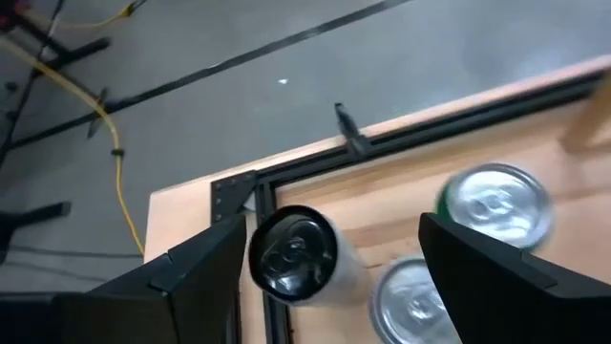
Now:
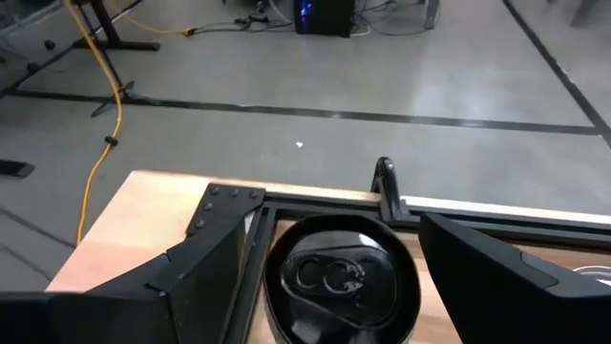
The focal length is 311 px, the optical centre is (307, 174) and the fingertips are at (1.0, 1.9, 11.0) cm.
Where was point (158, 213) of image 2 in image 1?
[186, 221]
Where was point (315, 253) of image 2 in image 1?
[274, 246]
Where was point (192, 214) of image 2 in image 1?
[209, 212]
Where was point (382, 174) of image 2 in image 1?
[341, 119]
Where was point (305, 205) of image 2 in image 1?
[290, 170]
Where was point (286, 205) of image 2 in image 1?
[276, 176]
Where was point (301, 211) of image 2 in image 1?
[288, 176]
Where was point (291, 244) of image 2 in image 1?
[260, 243]
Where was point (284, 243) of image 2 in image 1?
[255, 243]
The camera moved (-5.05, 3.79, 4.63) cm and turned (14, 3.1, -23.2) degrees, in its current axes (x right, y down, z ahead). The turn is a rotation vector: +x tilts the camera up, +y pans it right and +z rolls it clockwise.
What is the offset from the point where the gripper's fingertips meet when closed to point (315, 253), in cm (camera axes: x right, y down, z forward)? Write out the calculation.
Match in image 1: (274, 246)
Lens distortion: small
Corrected for the turn = (274, 246) rotated by (-14, -3.1, 23.2) degrees = (209, 306)
Disparity in x = 209 - 315 = -106 px
Pixels from centre = 209 - 307 = -98 px
Depth = (focal length × move right - pixels from centre × move ahead) / disparity = (311 × (-5.05) - (-98) × 4.63) / (-106) = (-1570.55 - (-453.74)) / (-106) = -1116.81 / (-106) = 10.5 cm
Right of the camera = (x - centre x) × depth / focal length = (315 - 307) × 10.5 / 311 = 0.3 cm
Down from the camera = (y - centre y) × depth / focal length = (253 - 174) × 10.5 / 311 = 2.7 cm
From the fingertips = (right, down, depth) - fingertips = (0.3, 2.7, 10.5) - (1.0, 1.9, 11.0) = (-0.7, 0.8, -0.5) cm
Between the fingers? yes
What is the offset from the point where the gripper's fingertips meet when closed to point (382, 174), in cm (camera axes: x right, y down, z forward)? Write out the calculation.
Match in image 1: (341, 119)
Lens distortion: small
Corrected for the turn = (341, 119) rotated by (-14, -3.1, 23.2) degrees = (328, 208)
Disparity in x = 328 - 382 = -54 px
Pixels from centre = 328 - 307 = 21 px
Depth = (focal length × move right - pixels from centre × move ahead) / disparity = (311 × (-5.05) - 21 × 4.63) / (-54) = (-1570.55 - 97.23) / (-54) = -1667.78 / (-54) = 30.9 cm
Right of the camera = (x - centre x) × depth / focal length = (382 - 307) × 30.9 / 311 = 7.5 cm
Down from the camera = (y - centre y) × depth / focal length = (174 - 174) × 30.9 / 311 = 0.0 cm
From the fingertips = (right, down, depth) - fingertips = (7.5, 0.0, 30.9) - (1.0, 1.9, 11.0) = (6.5, -1.9, 19.9) cm
Between the fingers? no
